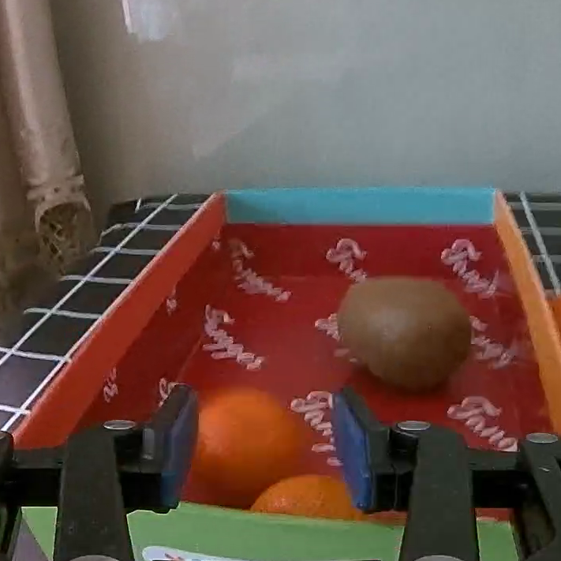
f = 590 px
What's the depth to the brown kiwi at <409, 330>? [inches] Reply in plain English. In camera coordinates, the brown kiwi at <409, 330> has a depth of 9.5 inches.
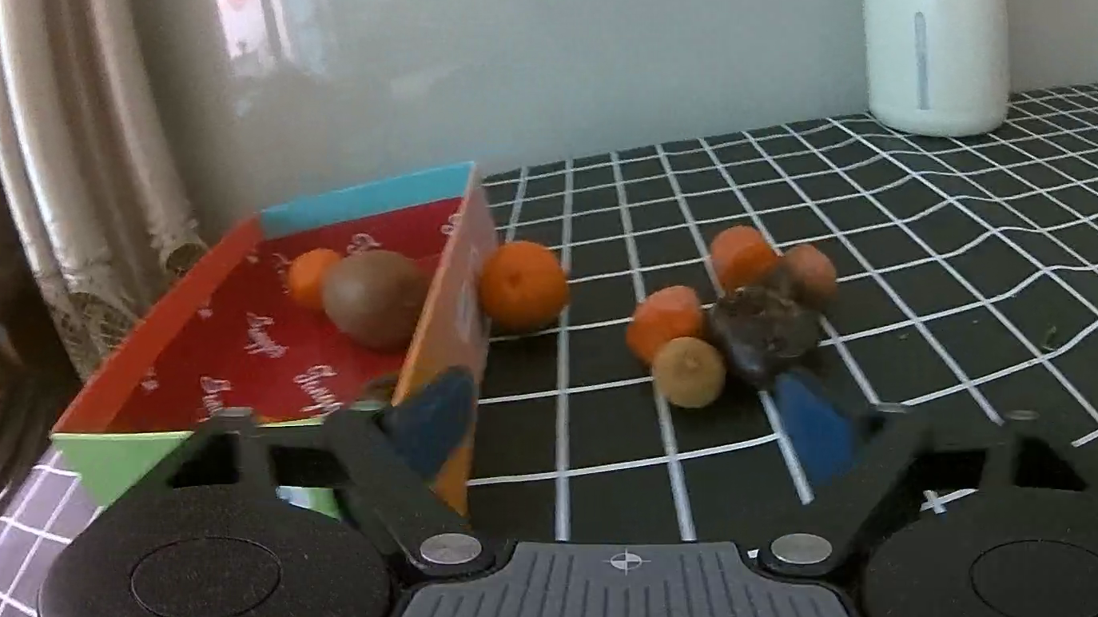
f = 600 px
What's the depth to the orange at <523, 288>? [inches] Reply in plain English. In camera coordinates, the orange at <523, 288> has a depth of 10.6 inches.
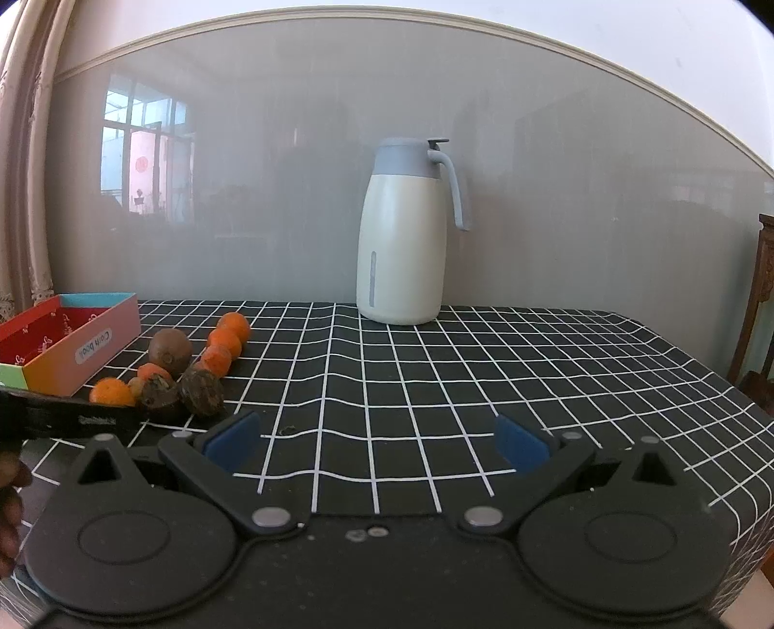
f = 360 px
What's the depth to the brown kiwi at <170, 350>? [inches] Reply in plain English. In camera coordinates, the brown kiwi at <170, 350> has a depth of 12.8 inches.
